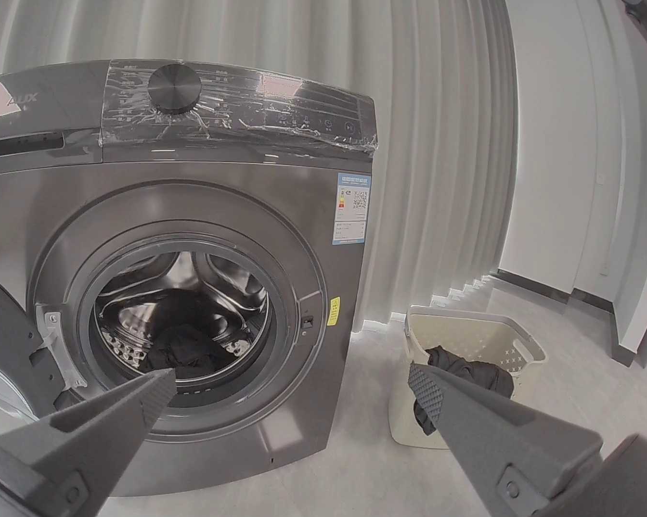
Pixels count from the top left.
In camera coordinates, the spot at pixel <106, 181> has a depth of 20.5 cm.
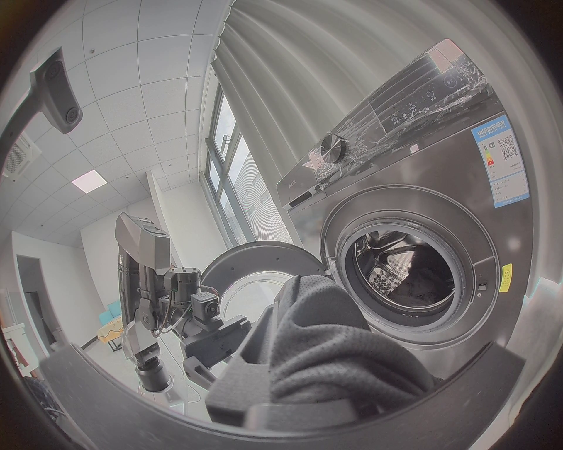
In camera coordinates, the spot at pixel <400, 225> has a depth of 24.1 cm.
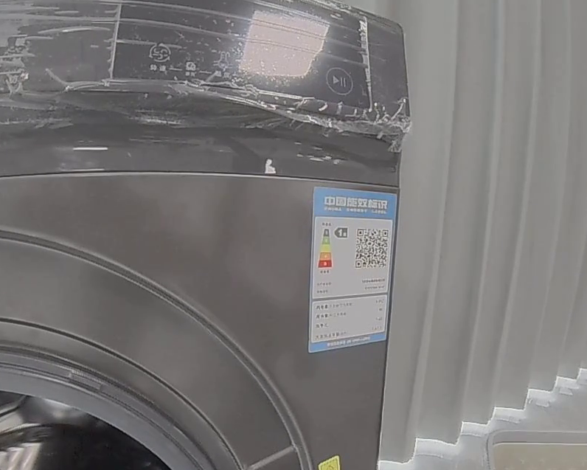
In camera coordinates, the spot at pixel <380, 372> has a depth of 27.7 cm.
